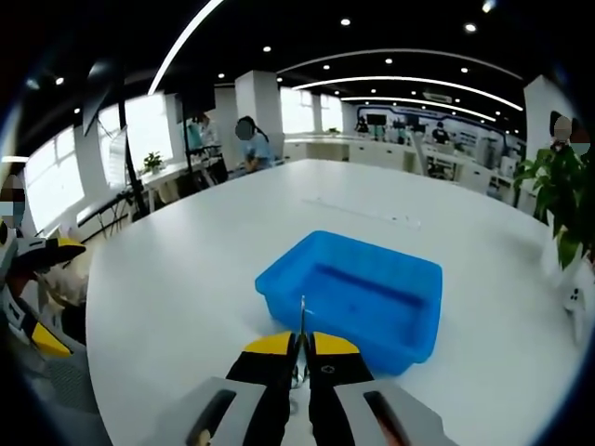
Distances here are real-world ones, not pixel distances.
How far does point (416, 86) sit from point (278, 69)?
135.79 inches

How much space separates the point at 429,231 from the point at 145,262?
574 millimetres

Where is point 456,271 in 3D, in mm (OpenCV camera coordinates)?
(244, 54, 230)

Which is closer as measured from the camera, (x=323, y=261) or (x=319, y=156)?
(x=323, y=261)

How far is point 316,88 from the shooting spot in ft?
15.152

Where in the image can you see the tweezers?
(301,324)

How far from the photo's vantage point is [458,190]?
569mm

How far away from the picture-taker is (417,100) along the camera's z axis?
11.874 ft

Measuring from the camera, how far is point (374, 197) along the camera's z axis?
497 millimetres

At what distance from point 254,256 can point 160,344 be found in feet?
0.637

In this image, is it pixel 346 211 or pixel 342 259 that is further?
pixel 346 211

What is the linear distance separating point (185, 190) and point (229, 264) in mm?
2416

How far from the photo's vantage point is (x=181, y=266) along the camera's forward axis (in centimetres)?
29.3

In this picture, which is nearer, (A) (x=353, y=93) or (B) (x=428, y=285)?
(B) (x=428, y=285)

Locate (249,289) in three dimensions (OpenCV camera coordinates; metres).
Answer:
(-0.065, 0.068, 0.244)

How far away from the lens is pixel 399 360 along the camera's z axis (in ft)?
0.393

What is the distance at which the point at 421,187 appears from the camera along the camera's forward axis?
0.582 meters

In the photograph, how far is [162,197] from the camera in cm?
242.7
